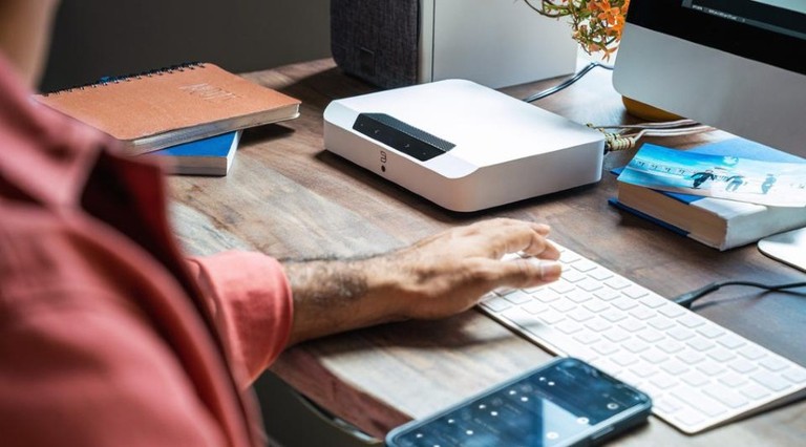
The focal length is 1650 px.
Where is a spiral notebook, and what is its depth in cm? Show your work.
Location: (173, 105)
Opposite edges: (39, 101), (299, 103)
Size in the image = sqrt((299 - 39)^2 + (103 - 101)^2) = 260 px
Real size: about 26.3 cm
Distance = focal length * real size / size in the image = 1650 * 26.3 / 260 = 166.9 cm
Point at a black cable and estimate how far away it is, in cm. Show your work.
Location: (566, 82)
Opposite edges: (525, 101), (610, 65)
Size in the image = sqrt((610 - 525)^2 + (101 - 65)^2) = 92 px
Real size: about 10.3 cm
Distance = focal length * real size / size in the image = 1650 * 10.3 / 92 = 184.7 cm
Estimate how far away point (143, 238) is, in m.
1.011
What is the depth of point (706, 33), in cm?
150.5
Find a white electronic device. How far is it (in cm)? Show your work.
Location: (463, 143)
Opposite edges: (324, 124), (601, 162)
Size in the image = sqrt((601 - 324)^2 + (162 - 124)^2) = 280 px
Real size: about 26.6 cm
Distance = focal length * real size / size in the image = 1650 * 26.6 / 280 = 156.8 cm
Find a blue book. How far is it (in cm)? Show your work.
Location: (200, 155)
Opposite edges: (141, 155), (236, 149)
Size in the image = sqrt((236 - 141)^2 + (155 - 149)^2) = 95 px
Real size: about 9.2 cm
Distance = focal length * real size / size in the image = 1650 * 9.2 / 95 = 159.8 cm
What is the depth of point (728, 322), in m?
1.342
